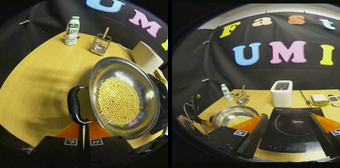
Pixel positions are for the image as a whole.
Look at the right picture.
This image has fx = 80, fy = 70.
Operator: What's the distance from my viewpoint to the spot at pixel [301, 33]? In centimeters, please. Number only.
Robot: 48.8
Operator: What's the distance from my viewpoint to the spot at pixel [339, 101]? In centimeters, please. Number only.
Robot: 28.1
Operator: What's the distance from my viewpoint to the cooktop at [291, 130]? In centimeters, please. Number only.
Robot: 22.6
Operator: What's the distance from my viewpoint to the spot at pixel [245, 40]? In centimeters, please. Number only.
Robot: 75.8
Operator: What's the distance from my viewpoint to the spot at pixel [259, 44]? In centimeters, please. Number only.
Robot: 70.5
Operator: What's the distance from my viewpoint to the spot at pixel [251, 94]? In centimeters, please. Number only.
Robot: 76.6
